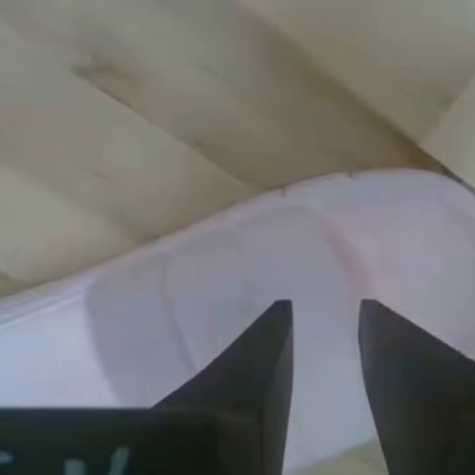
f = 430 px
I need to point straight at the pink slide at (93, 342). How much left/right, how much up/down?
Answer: About 3.8 inches to the left and 2.0 inches down.
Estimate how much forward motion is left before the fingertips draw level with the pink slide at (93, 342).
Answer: Close to 2.4 inches.
